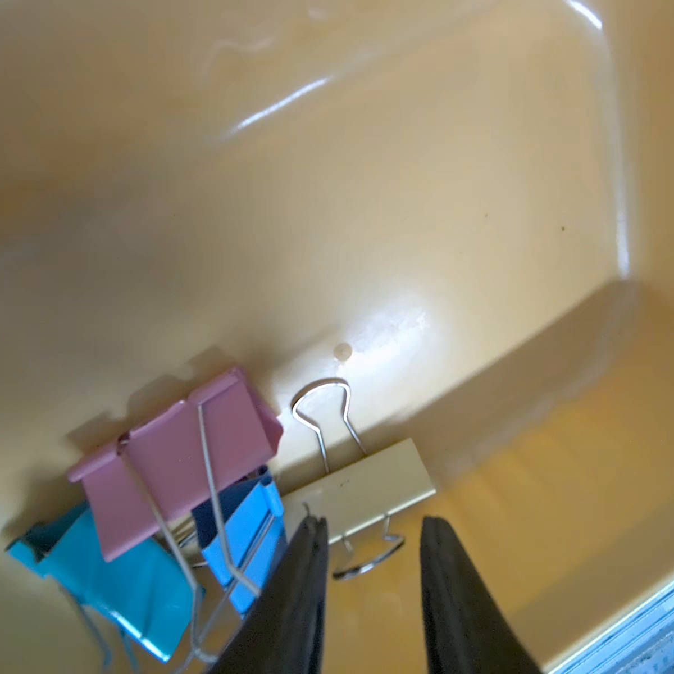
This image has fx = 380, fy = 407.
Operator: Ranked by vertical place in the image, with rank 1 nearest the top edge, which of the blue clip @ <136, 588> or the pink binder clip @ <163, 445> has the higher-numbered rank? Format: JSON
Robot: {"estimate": "the blue clip"}
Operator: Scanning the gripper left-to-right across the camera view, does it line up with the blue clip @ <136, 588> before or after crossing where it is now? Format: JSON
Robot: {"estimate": "before"}
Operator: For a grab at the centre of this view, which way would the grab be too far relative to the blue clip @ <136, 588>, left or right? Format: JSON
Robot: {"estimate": "right"}
